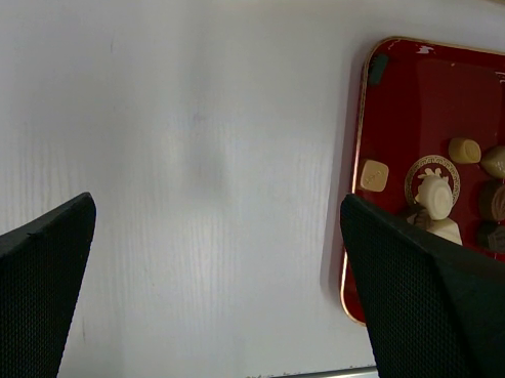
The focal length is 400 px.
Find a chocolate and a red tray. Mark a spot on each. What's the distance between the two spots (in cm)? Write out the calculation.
Chocolate: at (495, 201), depth: about 34.6 cm
Red tray: at (440, 92), depth: about 35.0 cm
Gap in the image plane: about 10.5 cm
Depth gap = 35.0 - 34.6 = 0.4 cm
Distance = sqrt(gap in the image plane^2 + depth gap^2) = sqrt(10.5^2 + 0.4^2) = 10.5 cm
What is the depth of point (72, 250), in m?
0.127
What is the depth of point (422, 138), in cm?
34.9
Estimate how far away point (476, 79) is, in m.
0.355
